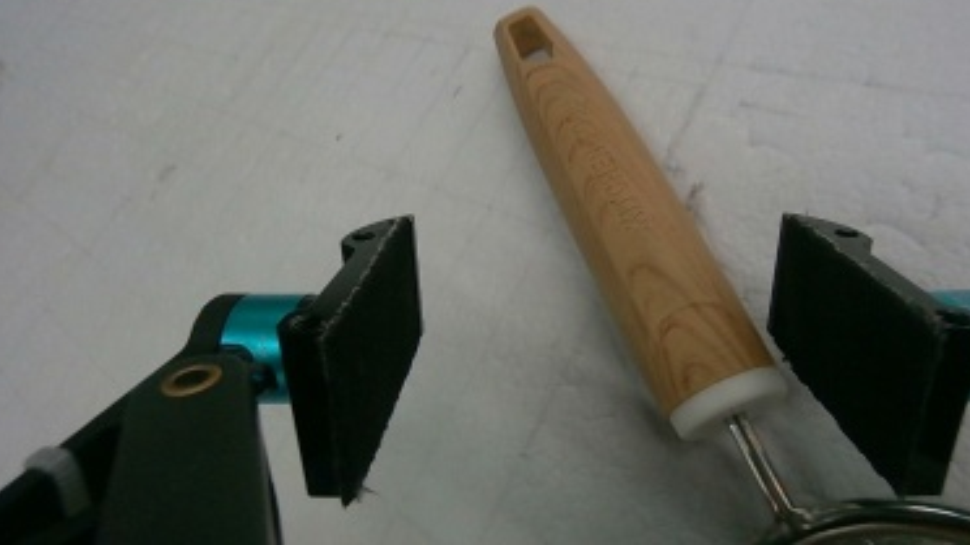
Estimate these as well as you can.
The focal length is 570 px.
Q1. Could a parallel gripper set to 45 millimetres close around the tapered wooden handle? (Y/N)
A1. Y

Q2. So how far away from us is the tapered wooden handle in this picture (millimetres)? Just the number.
A2. 116

